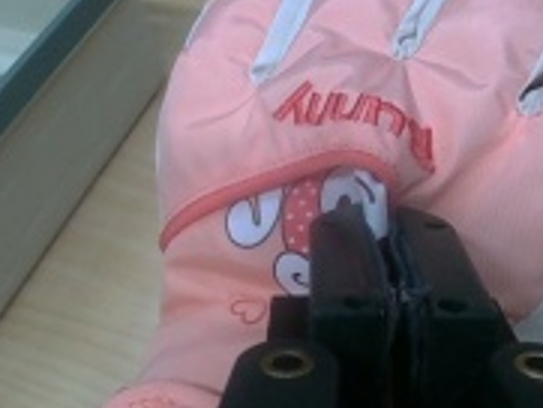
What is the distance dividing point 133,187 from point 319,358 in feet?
0.925

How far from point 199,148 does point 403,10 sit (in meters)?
0.052

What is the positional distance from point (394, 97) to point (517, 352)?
2.51 inches

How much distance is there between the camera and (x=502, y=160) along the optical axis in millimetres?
118

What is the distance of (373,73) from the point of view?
0.419ft

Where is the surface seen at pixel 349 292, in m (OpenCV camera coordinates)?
(0.010, 0.011, 0.083)

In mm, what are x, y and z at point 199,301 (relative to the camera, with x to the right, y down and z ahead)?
(-15, 21, 137)

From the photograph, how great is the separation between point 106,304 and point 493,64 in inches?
8.88

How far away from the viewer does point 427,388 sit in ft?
0.251

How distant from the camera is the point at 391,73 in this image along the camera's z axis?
128 millimetres

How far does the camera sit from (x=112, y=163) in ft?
1.168

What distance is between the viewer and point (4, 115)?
27.0cm

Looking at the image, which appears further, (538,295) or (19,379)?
(19,379)

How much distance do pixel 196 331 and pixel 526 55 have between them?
85 mm

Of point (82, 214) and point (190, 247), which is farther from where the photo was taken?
point (82, 214)

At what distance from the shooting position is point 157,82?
0.376 meters

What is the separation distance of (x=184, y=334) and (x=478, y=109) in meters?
0.072

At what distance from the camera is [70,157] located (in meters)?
0.320

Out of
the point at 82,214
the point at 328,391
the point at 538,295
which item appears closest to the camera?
the point at 328,391

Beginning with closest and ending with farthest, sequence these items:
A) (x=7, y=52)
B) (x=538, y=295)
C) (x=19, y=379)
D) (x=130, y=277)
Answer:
(x=538, y=295) → (x=19, y=379) → (x=130, y=277) → (x=7, y=52)

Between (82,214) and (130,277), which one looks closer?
(130,277)

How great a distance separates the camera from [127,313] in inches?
11.68

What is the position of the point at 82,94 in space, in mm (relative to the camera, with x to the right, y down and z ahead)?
(-88, -51, 316)
